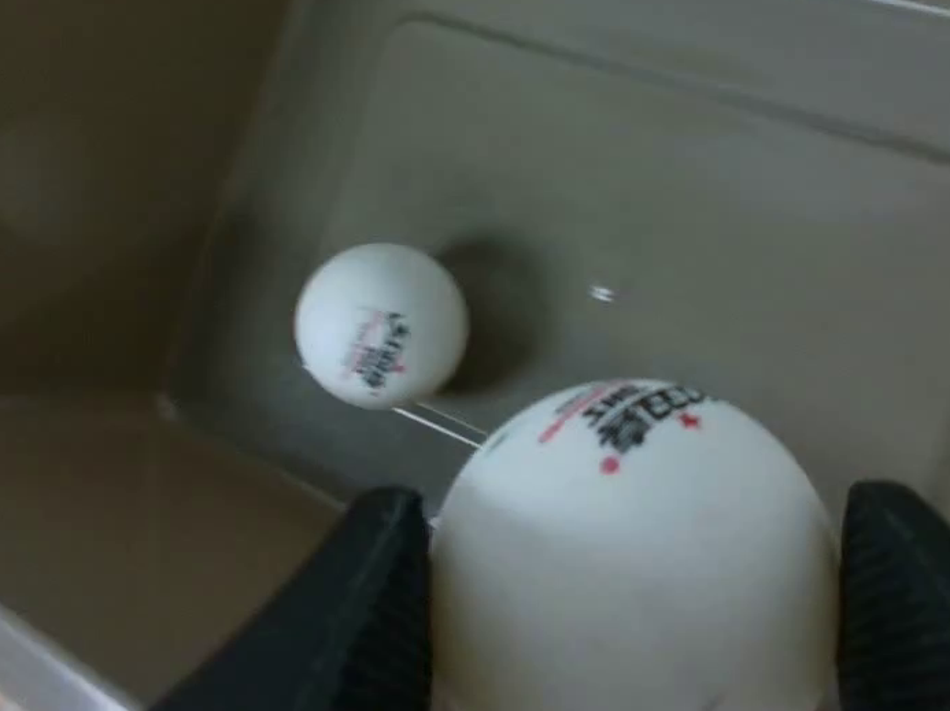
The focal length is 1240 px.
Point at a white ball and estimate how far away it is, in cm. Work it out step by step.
Pixel: (635, 567)
Edges: (432, 553), (834, 553)
Size in the image = 834 - 432 = 402 px
Actual size: about 3.6 cm
Distance from the camera = focal length * actual size / size in the image = 1240 * 3.6 / 402 = 11.1 cm
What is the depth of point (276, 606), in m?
0.093
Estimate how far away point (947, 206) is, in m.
0.268
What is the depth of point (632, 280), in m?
0.297
